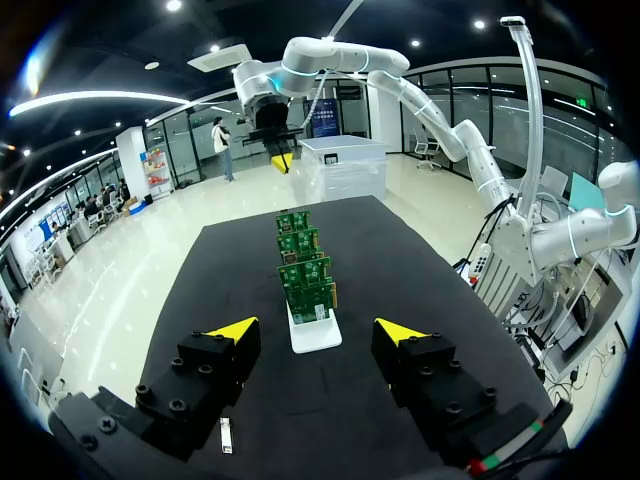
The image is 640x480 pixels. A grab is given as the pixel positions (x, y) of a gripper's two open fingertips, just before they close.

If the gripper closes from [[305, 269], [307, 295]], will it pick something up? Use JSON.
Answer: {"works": true}

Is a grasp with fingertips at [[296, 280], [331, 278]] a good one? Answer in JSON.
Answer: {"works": false, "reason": "finger_hits_object"}

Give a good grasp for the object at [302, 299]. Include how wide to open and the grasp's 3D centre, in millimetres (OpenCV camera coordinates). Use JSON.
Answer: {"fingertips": [[273, 282], [341, 279]], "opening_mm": 90, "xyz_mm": [-20, 49, 269]}

